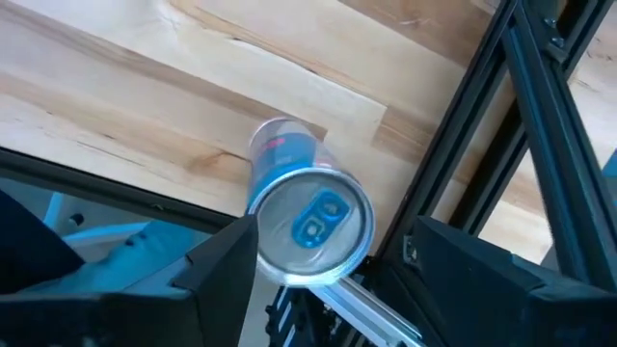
Along the optical axis, the point at (207, 181) is offset behind the point at (341, 176) by 12.7 cm.
From where the picture was taken, the point at (534, 200) is about 30.7 cm away.
The point at (11, 104) lies at roughly 21.3 cm from the camera.
